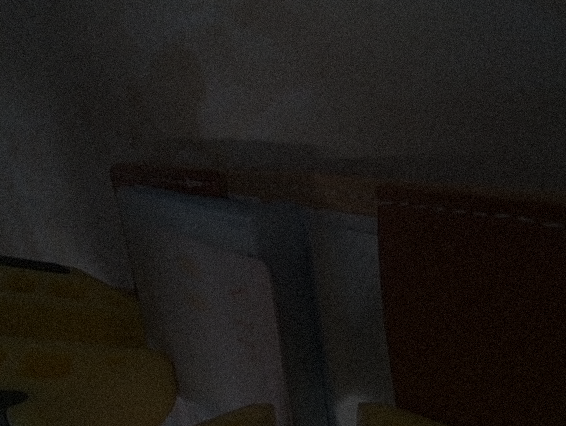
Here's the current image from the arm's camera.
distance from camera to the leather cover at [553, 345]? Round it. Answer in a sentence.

I'd say 6 cm.

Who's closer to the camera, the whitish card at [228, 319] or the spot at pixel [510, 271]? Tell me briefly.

The spot at pixel [510, 271].

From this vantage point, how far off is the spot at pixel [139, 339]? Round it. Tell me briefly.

Approximately 15 cm.

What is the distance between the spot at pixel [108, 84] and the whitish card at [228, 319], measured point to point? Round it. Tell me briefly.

Around 8 cm, point to point.

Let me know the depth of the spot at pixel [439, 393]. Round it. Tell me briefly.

Somewhere near 8 cm.

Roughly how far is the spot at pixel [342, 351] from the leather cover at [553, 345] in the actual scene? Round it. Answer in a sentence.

My estimate is 4 cm.

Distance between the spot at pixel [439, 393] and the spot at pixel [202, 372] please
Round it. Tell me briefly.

Around 6 cm.

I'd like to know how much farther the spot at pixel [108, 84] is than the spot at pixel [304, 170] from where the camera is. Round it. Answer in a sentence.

The spot at pixel [108, 84] sits 5 cm further back.

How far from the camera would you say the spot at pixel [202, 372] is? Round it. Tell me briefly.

Approximately 12 cm.

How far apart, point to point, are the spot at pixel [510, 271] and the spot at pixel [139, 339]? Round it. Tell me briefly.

~11 cm

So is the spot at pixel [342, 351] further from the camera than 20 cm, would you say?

no

